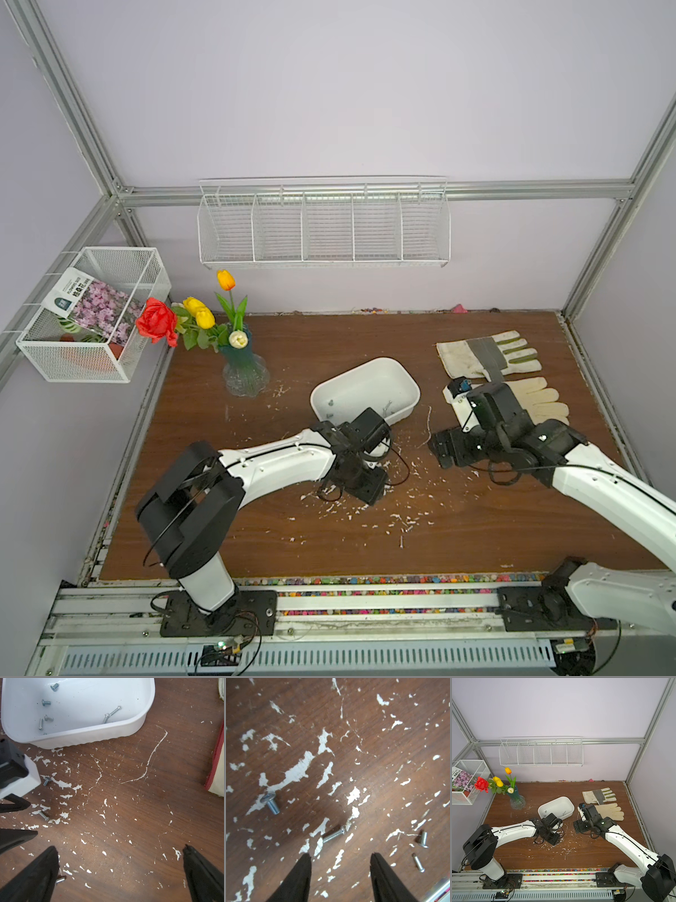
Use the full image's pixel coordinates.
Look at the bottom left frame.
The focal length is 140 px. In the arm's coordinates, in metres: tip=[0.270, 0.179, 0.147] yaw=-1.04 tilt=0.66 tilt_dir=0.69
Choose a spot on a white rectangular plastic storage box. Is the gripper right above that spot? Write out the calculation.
White rectangular plastic storage box: at (91, 737)
Where the gripper would land: (130, 825)
Gap right in the image: about -0.061 m
Gap up in the image: about 0.135 m
Image right, in the arm's axes = (cos(yaw), sin(yaw)) = (cos(-1.04), sin(-1.04)) = (0.506, -0.862)
Image up, in the arm's axes = (-sin(yaw), cos(yaw)) = (0.862, 0.506)
Move = gap right * image right + gap up * image up = -0.061 * (0.506, -0.862) + 0.135 * (0.862, 0.506) = (0.086, 0.121) m
Goal = tip + move = (0.270, 0.179) + (0.086, 0.121) = (0.356, 0.300) m
Length of the move = sqrt(0.086^2 + 0.121^2) = 0.148 m
Lined up (within 0.02 m)? 0.148 >= 0.02, so no
